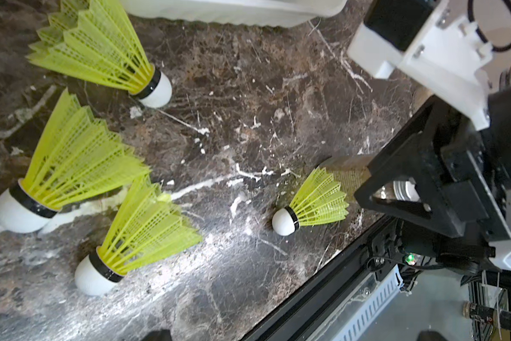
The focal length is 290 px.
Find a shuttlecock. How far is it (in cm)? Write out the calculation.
Position in the image: (83, 161)
Endpoints: (17, 232), (108, 129)
Span in the image = √((108 - 17)² + (232 - 129)²) = 137 px
Actual span ≈ 7.8 cm
Distance = focal length · actual span / span in the image = 290 · 7.8 / 137 = 16.5 cm
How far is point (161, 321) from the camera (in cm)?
23.8
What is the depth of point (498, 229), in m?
0.162
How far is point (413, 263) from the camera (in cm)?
52.5
